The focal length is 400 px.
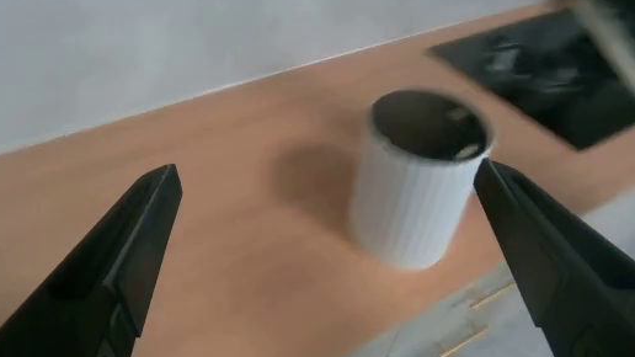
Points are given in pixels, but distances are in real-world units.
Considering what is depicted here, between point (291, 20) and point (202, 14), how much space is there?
188mm

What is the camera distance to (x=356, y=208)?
1.749 ft

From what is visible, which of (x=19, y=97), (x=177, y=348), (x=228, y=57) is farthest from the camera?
(x=228, y=57)

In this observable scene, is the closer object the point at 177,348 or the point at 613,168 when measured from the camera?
the point at 177,348

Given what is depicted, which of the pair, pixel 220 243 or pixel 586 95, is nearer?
pixel 220 243

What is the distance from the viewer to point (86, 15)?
0.60 m

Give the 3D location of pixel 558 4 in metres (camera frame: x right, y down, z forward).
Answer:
(0.718, -0.522, 1.247)

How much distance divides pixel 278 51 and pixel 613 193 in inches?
26.74

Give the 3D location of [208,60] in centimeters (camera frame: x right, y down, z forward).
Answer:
(-21.4, -22.8, 77.8)

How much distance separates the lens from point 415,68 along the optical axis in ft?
3.06

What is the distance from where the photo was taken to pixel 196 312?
0.49 meters

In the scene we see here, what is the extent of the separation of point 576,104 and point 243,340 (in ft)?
2.75

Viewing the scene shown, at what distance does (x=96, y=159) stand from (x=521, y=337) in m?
1.33

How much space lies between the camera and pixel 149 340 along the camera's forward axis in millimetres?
465

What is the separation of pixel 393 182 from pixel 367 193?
5.2 centimetres

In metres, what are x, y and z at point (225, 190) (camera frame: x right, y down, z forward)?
(-0.149, 0.018, 0.638)

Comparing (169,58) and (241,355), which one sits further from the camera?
(169,58)

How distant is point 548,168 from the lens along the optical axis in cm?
73.2

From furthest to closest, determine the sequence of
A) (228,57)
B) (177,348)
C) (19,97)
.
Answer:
(228,57), (19,97), (177,348)

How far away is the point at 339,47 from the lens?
37.10 inches

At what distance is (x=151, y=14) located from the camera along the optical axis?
659mm

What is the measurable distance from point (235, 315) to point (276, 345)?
6.4 centimetres

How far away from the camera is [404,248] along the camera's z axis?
20.04 inches
